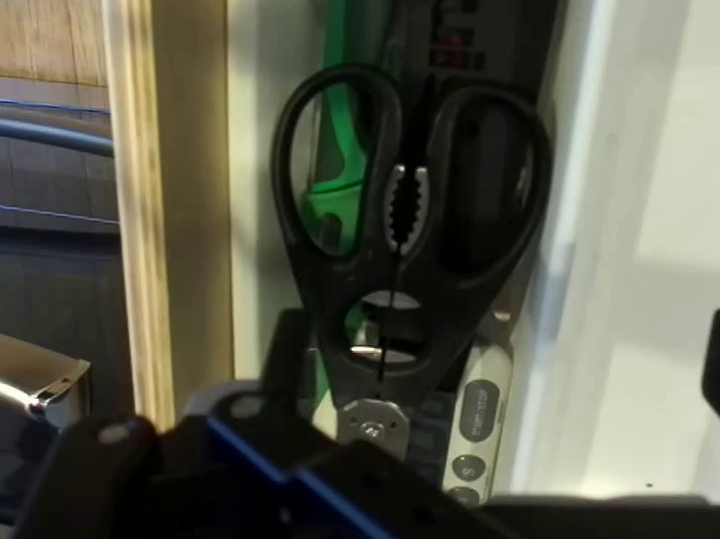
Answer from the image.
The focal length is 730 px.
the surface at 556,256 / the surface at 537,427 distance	7 centimeters
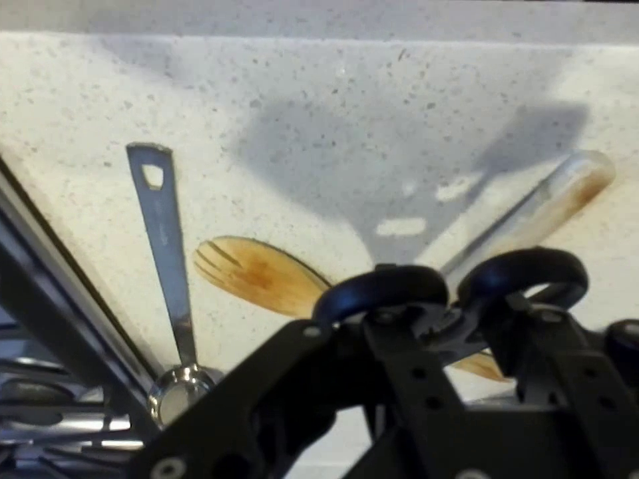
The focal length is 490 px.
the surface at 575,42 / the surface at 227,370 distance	36 centimeters
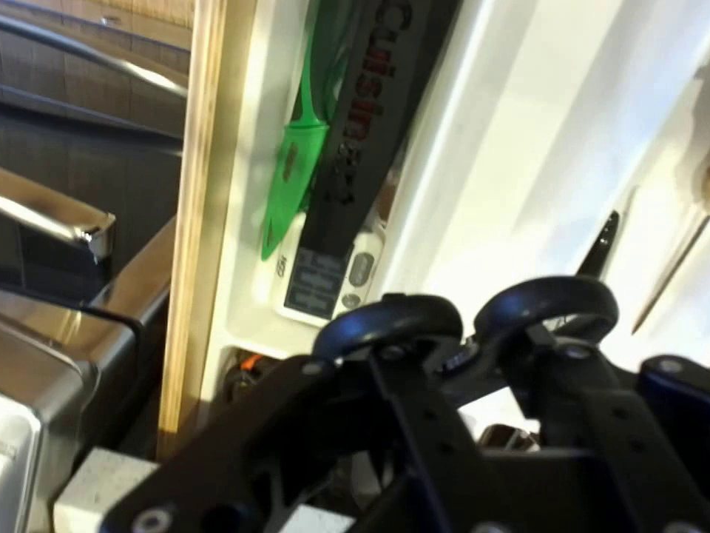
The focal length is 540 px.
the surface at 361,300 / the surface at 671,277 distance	19 centimeters
